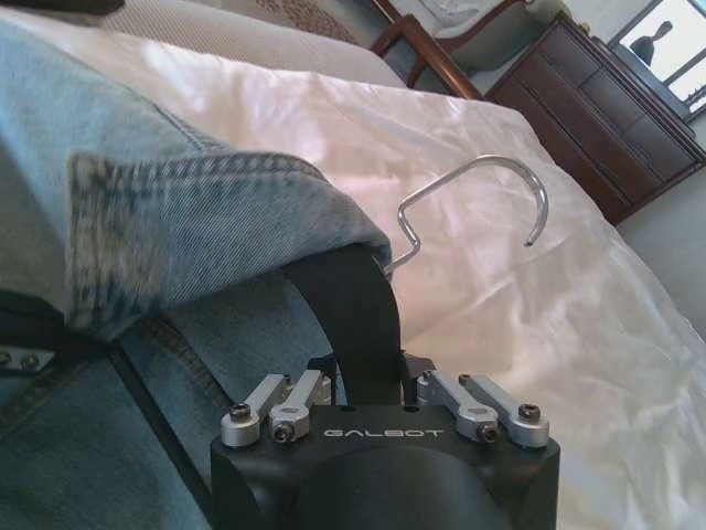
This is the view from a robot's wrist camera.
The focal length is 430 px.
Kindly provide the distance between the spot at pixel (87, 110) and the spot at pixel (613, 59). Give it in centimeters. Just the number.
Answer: 295.8
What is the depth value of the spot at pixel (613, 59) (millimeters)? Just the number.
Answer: 2411
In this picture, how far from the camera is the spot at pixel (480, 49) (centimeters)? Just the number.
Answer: 273.5
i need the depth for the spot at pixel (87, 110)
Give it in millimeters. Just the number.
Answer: 197
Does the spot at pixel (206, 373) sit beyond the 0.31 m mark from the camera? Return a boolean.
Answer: false
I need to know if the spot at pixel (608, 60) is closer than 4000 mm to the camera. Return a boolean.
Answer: true
